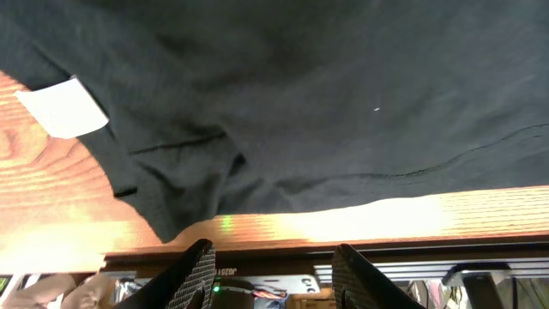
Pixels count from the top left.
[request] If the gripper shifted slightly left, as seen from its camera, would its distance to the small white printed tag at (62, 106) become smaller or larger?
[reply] Smaller.
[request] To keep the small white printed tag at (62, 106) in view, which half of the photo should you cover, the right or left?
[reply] Right.
